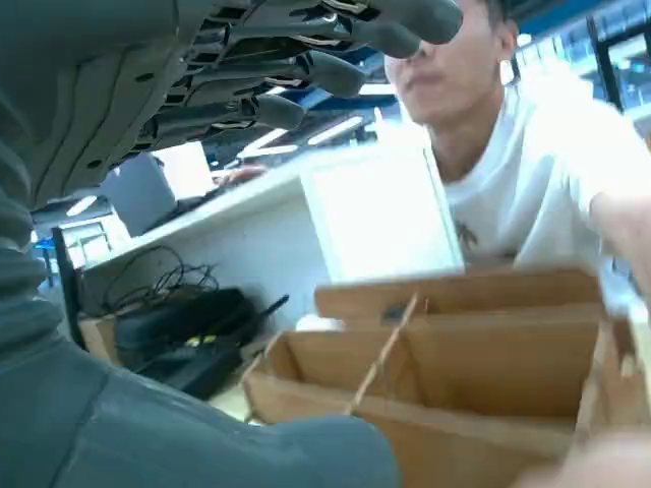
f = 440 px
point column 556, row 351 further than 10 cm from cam yes
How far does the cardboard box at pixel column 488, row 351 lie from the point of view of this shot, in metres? I'd say 0.200 m.
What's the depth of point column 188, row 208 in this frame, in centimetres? 53.9 cm.
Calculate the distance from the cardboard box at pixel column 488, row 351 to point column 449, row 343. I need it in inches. Roughly 0.8 in in a straight line.
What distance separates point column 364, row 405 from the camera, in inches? Depth: 7.7 in.
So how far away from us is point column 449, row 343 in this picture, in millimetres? Roughly 213 mm from the viewpoint.
